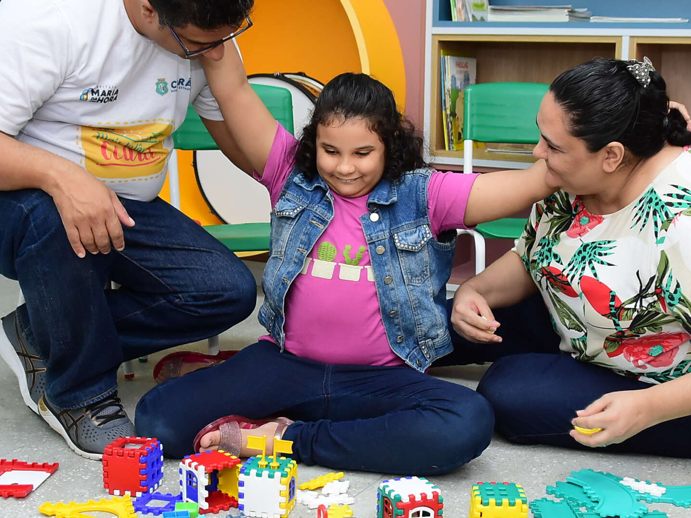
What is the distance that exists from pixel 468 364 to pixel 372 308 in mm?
581

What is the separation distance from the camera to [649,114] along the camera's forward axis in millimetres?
1660

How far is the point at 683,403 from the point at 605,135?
1.45 feet

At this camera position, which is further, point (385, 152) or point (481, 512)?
point (385, 152)

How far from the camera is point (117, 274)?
2.03m

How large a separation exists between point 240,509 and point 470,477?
0.41m

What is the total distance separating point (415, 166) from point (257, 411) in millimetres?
527

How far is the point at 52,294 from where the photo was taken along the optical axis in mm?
1798

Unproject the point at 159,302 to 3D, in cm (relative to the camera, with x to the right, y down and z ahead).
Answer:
(-37, 9, 204)

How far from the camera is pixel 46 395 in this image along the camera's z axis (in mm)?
1920

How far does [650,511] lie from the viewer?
1.62 m

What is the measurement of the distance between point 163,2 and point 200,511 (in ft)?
2.74

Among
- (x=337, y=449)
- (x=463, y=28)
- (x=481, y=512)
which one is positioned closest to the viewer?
(x=481, y=512)

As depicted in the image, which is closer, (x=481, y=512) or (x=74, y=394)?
(x=481, y=512)

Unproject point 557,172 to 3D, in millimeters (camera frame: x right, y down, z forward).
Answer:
(353, -144, 1696)

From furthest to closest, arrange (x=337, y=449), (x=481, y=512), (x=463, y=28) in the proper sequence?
(x=463, y=28), (x=337, y=449), (x=481, y=512)

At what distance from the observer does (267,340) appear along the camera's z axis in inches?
76.1

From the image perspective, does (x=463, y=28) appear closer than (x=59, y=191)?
No

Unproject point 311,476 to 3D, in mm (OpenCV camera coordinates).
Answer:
(-59, 373, 1756)

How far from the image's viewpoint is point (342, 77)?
1794 mm

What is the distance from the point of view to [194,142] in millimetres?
2441

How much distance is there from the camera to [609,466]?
71.8 inches

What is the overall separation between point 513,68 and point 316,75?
2.21ft
